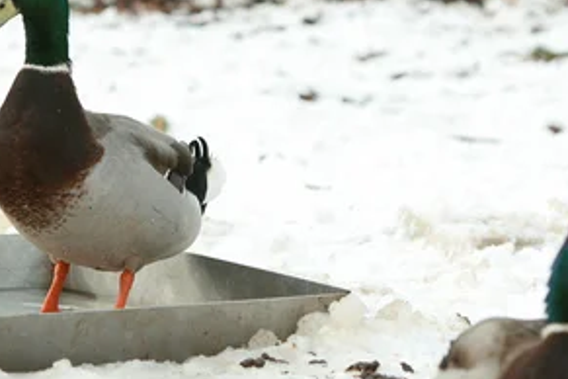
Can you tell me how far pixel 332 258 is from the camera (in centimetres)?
1006

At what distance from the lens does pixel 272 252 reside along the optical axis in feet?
33.6

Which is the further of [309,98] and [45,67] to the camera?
[309,98]

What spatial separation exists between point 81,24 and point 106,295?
785cm

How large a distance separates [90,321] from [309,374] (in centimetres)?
44

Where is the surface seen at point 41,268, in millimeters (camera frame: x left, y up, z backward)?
(587, -192, -9300)

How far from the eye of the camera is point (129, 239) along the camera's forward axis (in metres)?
8.08

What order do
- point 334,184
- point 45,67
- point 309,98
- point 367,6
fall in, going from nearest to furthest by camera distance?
point 45,67 → point 334,184 → point 309,98 → point 367,6

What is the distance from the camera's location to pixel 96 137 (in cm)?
806

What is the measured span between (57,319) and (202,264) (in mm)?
1540

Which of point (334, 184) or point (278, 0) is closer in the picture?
point (334, 184)

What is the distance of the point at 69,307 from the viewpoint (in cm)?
889

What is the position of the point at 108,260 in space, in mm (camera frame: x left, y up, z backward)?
(374, -152, -8165)

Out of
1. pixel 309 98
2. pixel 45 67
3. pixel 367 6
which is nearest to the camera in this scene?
pixel 45 67

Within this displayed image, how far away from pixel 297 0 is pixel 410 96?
124 inches

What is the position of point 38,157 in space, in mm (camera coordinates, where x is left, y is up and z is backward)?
(504, 66, -7862)

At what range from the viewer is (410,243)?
1030 centimetres

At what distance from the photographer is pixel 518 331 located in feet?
19.1

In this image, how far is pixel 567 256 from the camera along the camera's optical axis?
567cm

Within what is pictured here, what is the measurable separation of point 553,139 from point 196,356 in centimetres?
562

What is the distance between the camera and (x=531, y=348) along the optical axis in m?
5.64

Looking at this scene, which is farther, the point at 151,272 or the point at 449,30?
the point at 449,30

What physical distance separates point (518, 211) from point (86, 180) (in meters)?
3.23
